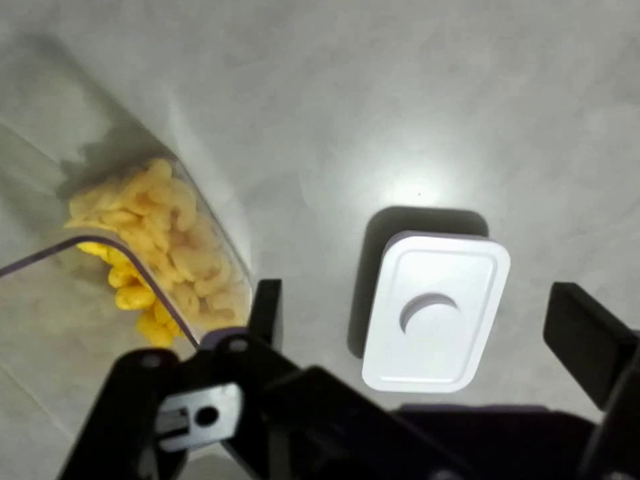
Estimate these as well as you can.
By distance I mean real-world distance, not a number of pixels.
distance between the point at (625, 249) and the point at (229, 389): 437 mm
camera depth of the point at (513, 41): 349 mm
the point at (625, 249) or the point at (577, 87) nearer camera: the point at (577, 87)
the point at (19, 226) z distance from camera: 390 mm
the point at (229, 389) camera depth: 110 mm
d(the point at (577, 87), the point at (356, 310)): 254 mm
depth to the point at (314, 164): 380 mm
